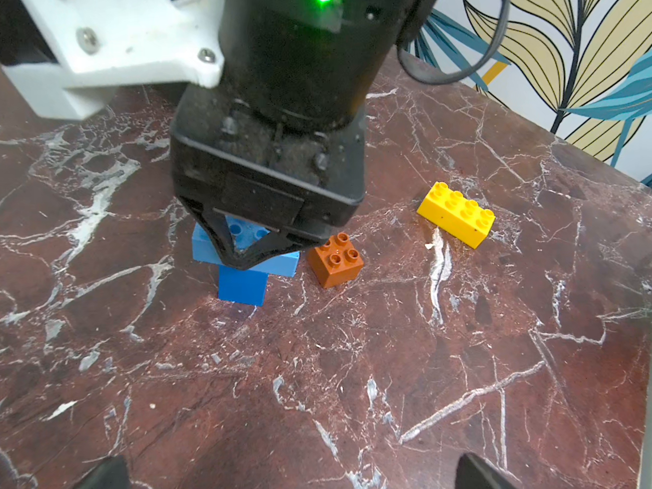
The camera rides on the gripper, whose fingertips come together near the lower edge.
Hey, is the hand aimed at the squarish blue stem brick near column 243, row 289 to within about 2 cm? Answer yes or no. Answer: No
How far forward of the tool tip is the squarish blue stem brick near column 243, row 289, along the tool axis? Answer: 5.4 in
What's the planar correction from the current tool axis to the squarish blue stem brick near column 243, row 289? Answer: 1.2 in left, 0.9 in down
